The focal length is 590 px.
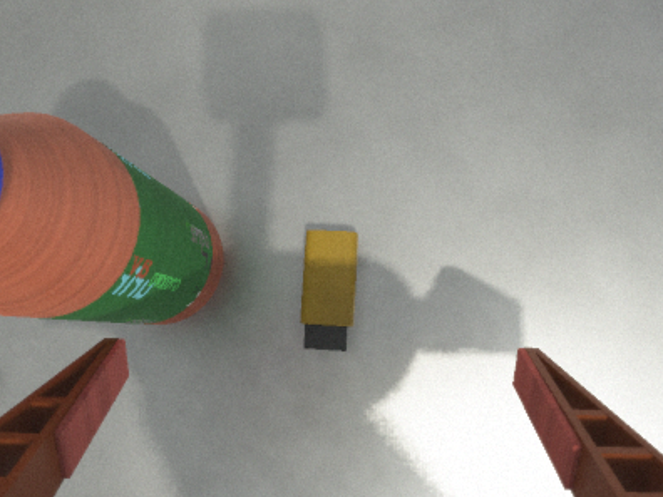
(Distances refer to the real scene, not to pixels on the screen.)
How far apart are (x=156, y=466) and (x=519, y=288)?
150 millimetres

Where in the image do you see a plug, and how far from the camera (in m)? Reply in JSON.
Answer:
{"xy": [328, 288], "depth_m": 0.212}

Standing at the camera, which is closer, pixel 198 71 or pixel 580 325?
pixel 580 325

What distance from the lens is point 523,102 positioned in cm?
22.7

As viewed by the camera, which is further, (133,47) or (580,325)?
(133,47)

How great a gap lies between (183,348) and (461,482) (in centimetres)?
11.3

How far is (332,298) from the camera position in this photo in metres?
0.212

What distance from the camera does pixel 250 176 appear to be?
233 millimetres

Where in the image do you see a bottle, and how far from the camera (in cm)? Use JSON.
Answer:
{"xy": [46, 220], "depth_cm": 12.4}

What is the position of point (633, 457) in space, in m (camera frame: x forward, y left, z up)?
(0.111, -0.056, -0.039)

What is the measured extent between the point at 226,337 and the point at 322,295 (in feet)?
0.138

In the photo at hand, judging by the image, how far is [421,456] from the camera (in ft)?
0.693

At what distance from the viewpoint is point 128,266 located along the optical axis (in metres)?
0.151

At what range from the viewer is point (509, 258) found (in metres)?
0.219

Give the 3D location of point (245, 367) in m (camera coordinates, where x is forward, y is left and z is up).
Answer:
(0.222, 0.033, -0.045)

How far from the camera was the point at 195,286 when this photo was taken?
0.671 feet

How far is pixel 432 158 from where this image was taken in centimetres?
22.7

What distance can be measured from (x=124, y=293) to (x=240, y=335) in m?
0.071
